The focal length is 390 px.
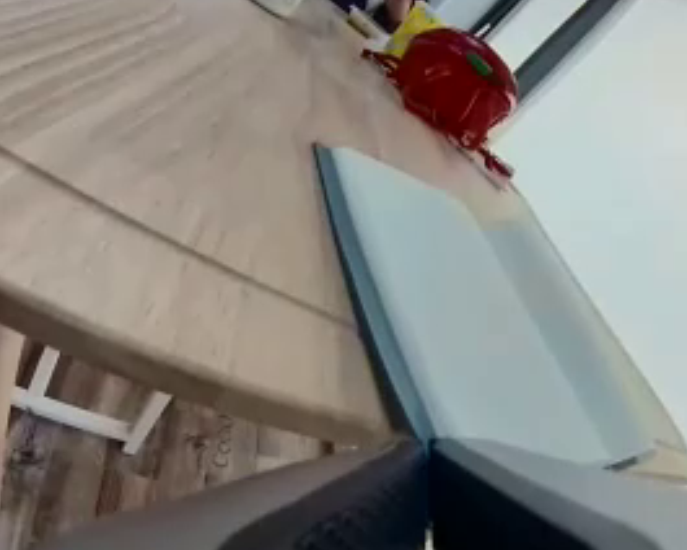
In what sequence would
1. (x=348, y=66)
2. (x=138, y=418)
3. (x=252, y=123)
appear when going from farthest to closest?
1. (x=138, y=418)
2. (x=348, y=66)
3. (x=252, y=123)

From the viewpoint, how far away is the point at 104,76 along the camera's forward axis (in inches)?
5.74

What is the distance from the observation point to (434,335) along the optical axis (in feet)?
0.492

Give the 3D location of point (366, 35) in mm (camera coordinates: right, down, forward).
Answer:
(45, -643, 936)

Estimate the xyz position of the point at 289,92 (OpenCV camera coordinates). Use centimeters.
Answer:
(-4.3, -13.4, 27.3)

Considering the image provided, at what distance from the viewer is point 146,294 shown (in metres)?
0.103

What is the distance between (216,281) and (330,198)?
91 mm

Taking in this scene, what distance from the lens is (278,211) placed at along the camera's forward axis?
0.167 meters

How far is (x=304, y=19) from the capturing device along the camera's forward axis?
0.532 m

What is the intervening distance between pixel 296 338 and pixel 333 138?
18.1cm

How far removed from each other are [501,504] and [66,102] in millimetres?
181

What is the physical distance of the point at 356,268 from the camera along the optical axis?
166 millimetres

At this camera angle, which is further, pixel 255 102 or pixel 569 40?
pixel 569 40

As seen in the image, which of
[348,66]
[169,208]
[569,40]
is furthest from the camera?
[569,40]

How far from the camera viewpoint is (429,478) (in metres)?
0.102

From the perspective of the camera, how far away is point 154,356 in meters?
0.096

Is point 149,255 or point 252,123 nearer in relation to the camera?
point 149,255

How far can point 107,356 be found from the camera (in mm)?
94

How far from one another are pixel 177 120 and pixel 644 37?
1.657 metres

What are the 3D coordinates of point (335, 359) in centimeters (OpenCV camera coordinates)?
(-0.3, 2.8, 13.2)

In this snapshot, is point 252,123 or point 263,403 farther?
point 252,123

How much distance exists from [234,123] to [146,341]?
13.5 cm

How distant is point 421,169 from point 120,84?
27.6 cm
